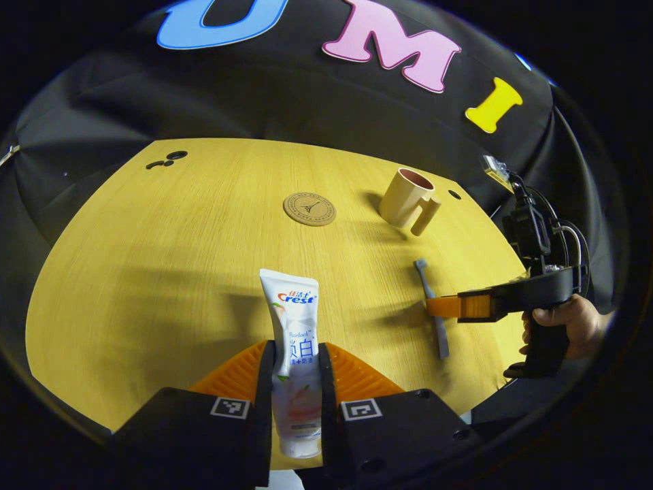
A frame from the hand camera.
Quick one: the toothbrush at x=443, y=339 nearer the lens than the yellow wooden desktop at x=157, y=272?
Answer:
no
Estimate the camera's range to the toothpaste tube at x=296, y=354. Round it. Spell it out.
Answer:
twelve centimetres
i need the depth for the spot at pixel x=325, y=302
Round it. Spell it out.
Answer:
twenty-six centimetres
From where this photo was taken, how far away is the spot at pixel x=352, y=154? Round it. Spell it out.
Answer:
sixty-three centimetres
